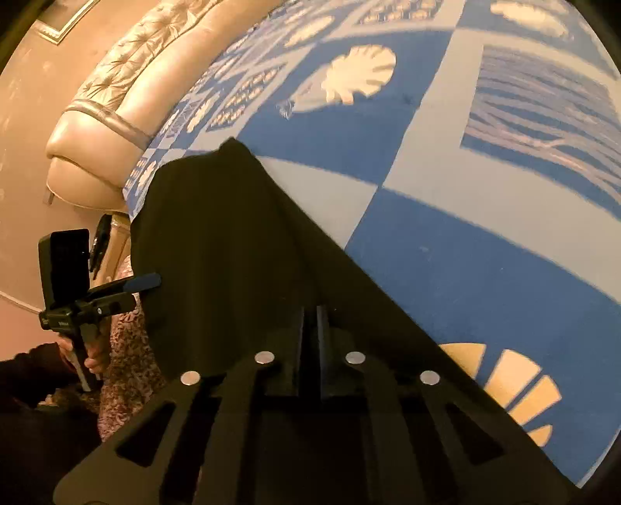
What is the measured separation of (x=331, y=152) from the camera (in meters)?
0.18

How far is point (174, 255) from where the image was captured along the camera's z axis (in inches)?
9.36

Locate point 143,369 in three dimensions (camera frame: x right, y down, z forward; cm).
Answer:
(-28.8, 20.2, 29.8)

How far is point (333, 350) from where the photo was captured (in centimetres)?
8.6

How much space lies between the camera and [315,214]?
165 mm

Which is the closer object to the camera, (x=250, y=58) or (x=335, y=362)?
(x=335, y=362)

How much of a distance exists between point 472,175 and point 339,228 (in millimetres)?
90

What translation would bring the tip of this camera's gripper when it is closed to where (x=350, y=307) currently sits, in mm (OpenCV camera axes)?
(19, -7, -6)

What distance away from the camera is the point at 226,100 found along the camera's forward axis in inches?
16.40

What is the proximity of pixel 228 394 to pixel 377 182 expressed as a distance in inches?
5.49

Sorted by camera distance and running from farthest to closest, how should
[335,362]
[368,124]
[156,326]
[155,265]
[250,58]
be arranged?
[250,58] > [155,265] > [156,326] > [368,124] > [335,362]

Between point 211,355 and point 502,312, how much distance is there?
184mm

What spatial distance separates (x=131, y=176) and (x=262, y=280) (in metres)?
1.05

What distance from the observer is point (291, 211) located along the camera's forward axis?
0.17m

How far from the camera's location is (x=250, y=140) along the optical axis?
10.15 inches

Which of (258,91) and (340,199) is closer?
(340,199)

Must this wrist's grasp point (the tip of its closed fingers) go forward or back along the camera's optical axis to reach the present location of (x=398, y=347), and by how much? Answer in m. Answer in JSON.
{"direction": "back", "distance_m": 0.025}

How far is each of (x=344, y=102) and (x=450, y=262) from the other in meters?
0.17

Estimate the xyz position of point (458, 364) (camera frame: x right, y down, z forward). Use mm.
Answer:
(69, 53, 87)

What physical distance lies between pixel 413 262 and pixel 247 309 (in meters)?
0.11

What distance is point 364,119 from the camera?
169 millimetres

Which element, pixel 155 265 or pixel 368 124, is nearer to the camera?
pixel 368 124

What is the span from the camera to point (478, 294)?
93 mm

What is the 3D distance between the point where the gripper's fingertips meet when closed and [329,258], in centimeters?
3.6

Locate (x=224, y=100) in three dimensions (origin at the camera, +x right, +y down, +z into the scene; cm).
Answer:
(-19.3, -33.6, 42.7)

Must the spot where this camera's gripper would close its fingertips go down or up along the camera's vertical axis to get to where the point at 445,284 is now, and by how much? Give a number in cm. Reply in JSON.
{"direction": "up", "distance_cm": 2.0}

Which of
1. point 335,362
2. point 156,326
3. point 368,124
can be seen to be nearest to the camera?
point 335,362
